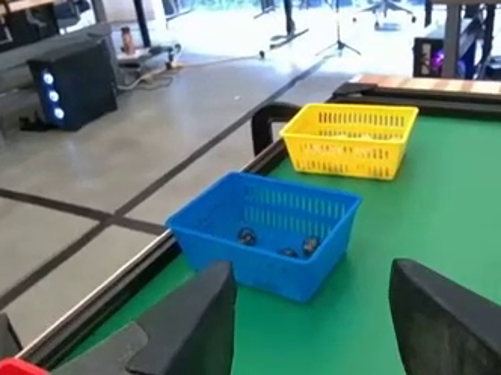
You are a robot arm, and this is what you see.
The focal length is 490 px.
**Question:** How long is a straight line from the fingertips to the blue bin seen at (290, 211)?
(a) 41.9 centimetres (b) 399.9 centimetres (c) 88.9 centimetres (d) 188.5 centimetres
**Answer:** (a)

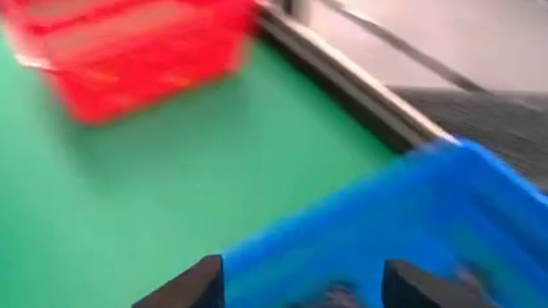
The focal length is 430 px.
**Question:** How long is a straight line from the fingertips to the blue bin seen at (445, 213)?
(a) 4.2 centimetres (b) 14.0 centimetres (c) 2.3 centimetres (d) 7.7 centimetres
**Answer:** (b)

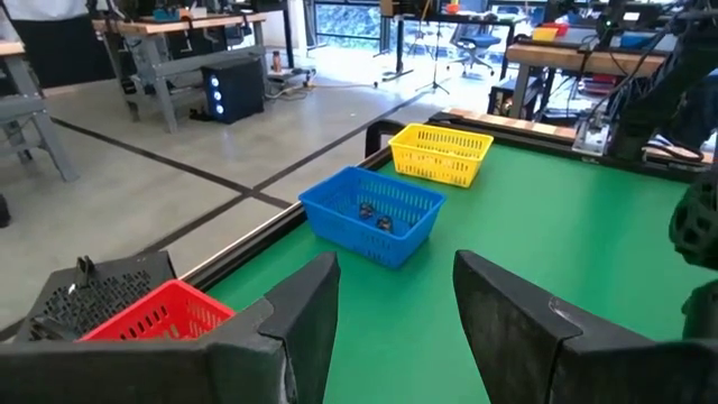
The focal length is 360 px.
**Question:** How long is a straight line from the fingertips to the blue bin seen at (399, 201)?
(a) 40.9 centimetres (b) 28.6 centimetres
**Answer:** (a)

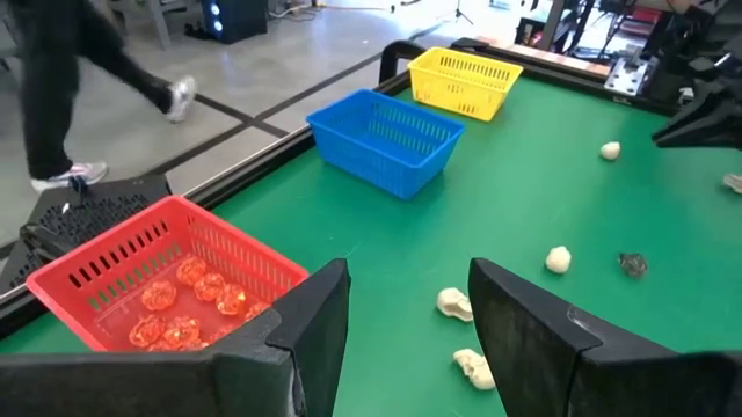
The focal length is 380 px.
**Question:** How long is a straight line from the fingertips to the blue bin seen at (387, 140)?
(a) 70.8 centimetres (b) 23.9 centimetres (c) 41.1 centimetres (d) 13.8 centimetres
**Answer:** (c)

